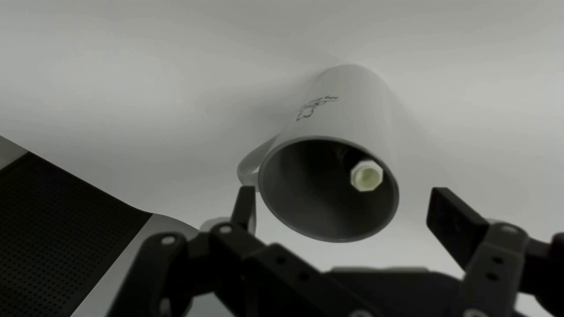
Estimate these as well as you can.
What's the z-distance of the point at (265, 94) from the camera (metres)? 0.317 metres
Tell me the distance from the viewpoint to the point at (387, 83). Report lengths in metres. 0.278 metres
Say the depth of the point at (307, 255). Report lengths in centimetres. 45.6 centimetres
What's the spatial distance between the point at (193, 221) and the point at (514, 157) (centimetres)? 40.1 centimetres
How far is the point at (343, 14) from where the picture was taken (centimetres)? 25.3 centimetres
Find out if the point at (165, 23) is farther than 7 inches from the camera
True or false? true
